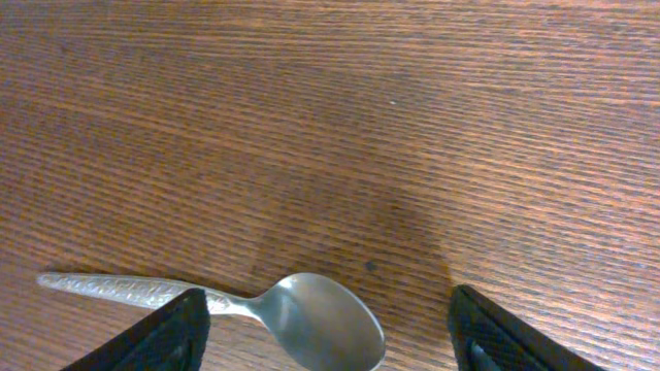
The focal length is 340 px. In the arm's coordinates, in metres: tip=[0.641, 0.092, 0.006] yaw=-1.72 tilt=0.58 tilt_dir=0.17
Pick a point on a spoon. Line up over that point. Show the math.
Spoon: pixel (322, 324)
Going straight down, the gripper lands at: (332, 298)
Gap right in the image ≈ -0.004 m
Gap up in the image ≈ -0.008 m
Image right, in the arm's axes = (cos(yaw), sin(yaw)) = (cos(-1.72), sin(-1.72)) = (-0.149, -0.989)
Image up, in the arm's axes = (-sin(yaw), cos(yaw)) = (0.989, -0.149)
Move = gap right × image right + gap up × image up = -0.004 × (-0.149, -0.989) + (-0.008) × (0.989, -0.149) = (-0.007, 0.005) m
Goal = tip + move = (0.641, 0.092) + (-0.007, 0.005) = (0.634, 0.097) m
Distance to move = √((-0.007)² + 0.005²) = 0.009 m
Lined up to begin with (within 0.02 m)? 0.009 < 0.02, so yes
